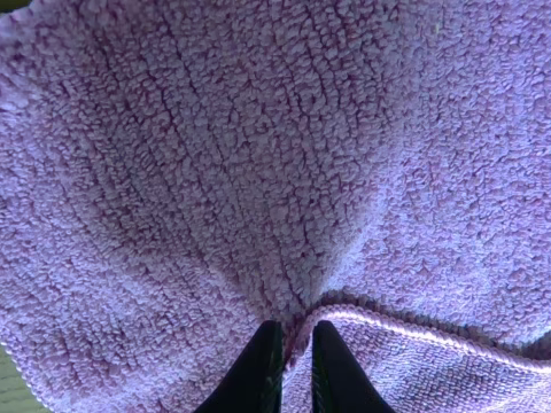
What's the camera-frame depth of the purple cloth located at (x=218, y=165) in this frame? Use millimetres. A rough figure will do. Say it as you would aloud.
eighty-nine millimetres
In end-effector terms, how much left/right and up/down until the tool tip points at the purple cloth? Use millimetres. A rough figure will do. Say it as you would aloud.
left: seventeen millimetres; up: forty-two millimetres
